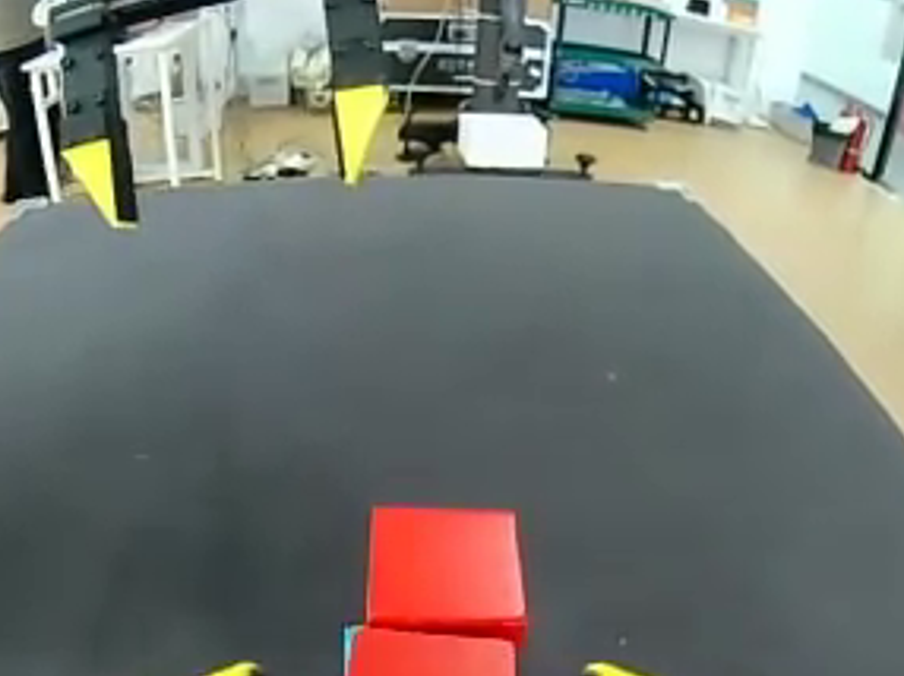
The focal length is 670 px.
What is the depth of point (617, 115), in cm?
362.3
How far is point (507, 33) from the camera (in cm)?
212.0
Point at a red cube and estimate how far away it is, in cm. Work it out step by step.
Location: (444, 567)
Endpoints: (371, 569), (520, 578)
Apparent size = √((520 - 371)² + (578 - 569)²) = 149 px
True size ≈ 2.9 cm
Depth = focal length × true size / apparent size = 670 × 2.9 / 149 = 13.0 cm
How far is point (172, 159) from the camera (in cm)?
188.7
